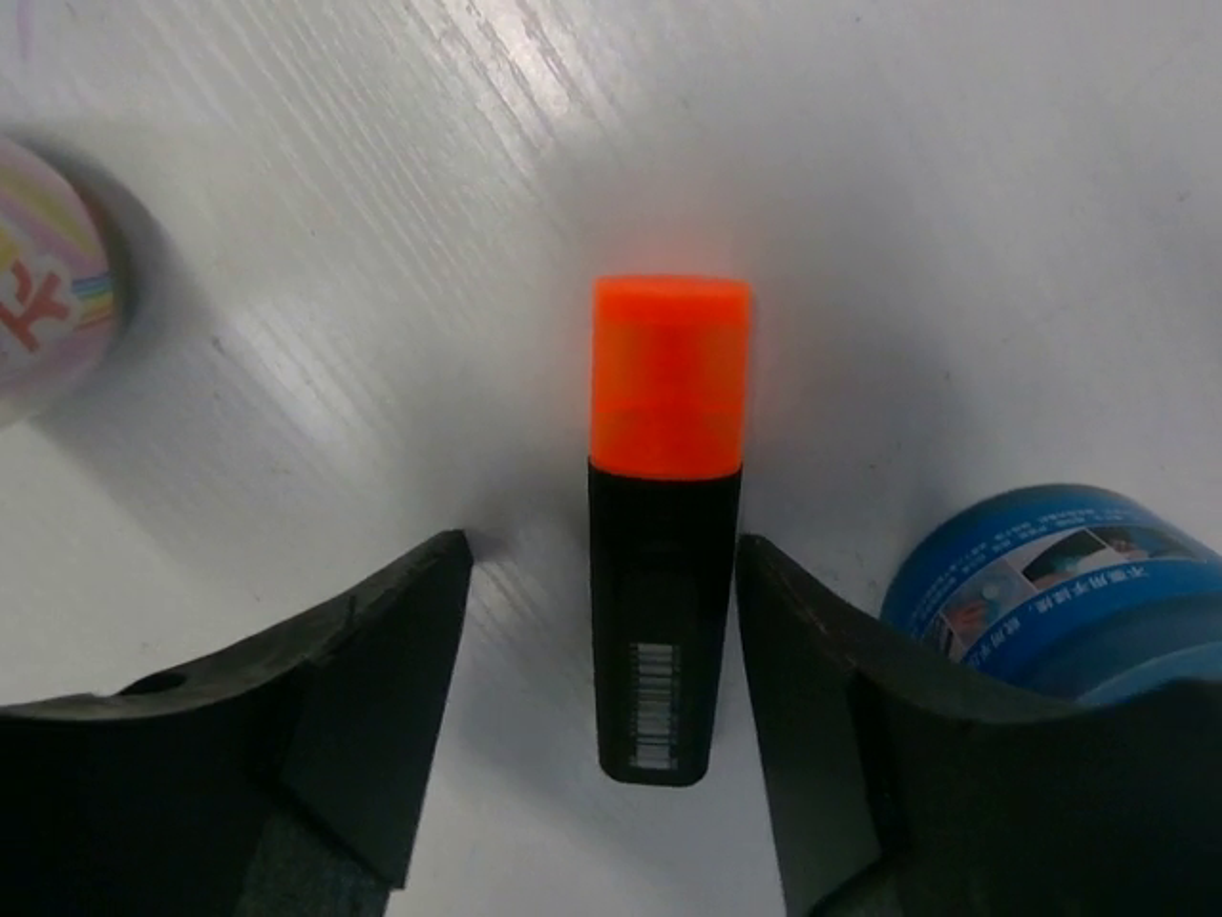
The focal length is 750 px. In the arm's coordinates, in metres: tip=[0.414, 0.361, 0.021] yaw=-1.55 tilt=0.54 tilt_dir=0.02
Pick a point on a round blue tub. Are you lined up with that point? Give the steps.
Round blue tub: at (1060, 593)
Spot straight below the gripper: (598, 549)
Error right in the image ≈ 0.074 m
Error up in the image ≈ 0.007 m (measured parallel to the ground, though from here the point appears below the landing spot)
Image right, in the arm's axes = (cos(yaw), sin(yaw)) = (cos(-1.55), sin(-1.55)) = (0.021, -1.000)
Image up, in the arm's axes = (-sin(yaw), cos(yaw)) = (1.000, 0.021)
Move = error right × image right + error up × image up = 0.074 × (0.021, -1.000) + 0.007 × (1.000, 0.021) = (0.009, -0.074) m
Target = tip + move = (0.414, 0.361) + (0.009, -0.074) = (0.423, 0.287) m
Length of the move = √(0.009² + (-0.074)²) = 0.075 m
Lined up (within 0.02 m)? 0.075 ≥ 0.02, so no
